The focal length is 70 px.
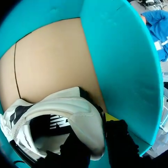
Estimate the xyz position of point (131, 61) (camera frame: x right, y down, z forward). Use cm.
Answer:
(4.4, -2.2, 5.7)

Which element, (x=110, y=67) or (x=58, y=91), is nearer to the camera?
(x=110, y=67)

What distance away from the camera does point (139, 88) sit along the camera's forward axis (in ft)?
0.184

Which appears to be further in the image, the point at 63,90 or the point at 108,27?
the point at 63,90

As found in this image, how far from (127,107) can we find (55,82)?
0.143m

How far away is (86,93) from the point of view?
0.510 feet

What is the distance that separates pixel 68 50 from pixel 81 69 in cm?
5.4

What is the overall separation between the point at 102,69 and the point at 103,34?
2.38 inches

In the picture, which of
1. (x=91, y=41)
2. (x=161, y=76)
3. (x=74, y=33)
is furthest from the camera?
(x=74, y=33)

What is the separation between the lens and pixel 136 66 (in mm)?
53

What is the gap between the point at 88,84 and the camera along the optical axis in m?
0.162

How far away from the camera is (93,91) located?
164 millimetres

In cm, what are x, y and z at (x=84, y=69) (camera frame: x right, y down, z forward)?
(0.1, -3.1, 16.0)

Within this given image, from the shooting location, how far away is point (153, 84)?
0.127 feet

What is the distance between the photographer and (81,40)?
0.155m

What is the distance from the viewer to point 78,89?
143 millimetres

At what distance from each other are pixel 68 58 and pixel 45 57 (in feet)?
0.183
